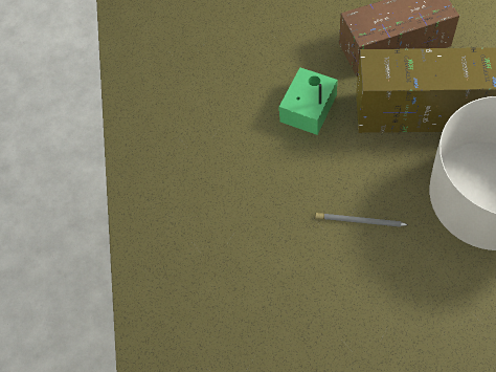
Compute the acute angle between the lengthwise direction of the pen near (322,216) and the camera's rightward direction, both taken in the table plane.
9°
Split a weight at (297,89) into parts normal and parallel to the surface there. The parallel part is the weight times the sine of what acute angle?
0°
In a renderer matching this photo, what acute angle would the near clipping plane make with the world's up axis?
62°
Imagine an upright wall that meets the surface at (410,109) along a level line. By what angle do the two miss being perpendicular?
90°
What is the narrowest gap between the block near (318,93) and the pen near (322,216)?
4.9 inches
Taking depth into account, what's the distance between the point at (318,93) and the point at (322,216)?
6.6 inches
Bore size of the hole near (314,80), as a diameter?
0.7 inches
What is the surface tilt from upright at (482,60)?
90°
